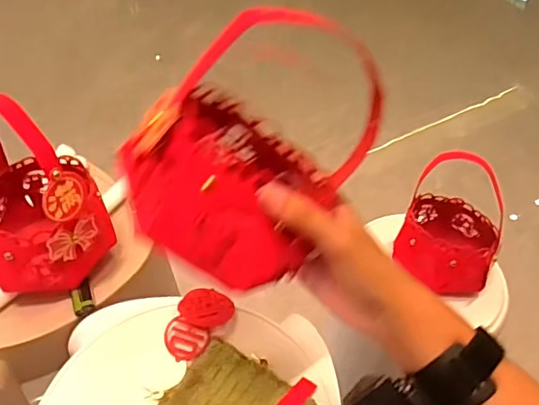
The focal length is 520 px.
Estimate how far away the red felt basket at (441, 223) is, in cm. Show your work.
Edges: (480, 156), (430, 289)
Real span: about 17.5 cm
Span in pixels = sqrt((480 - 430)^2 + (289 - 156)^2) = 142 px
Distance from the camera = focal length * real span / span in pixels = 520 * 17.5 / 142 = 64.1 cm
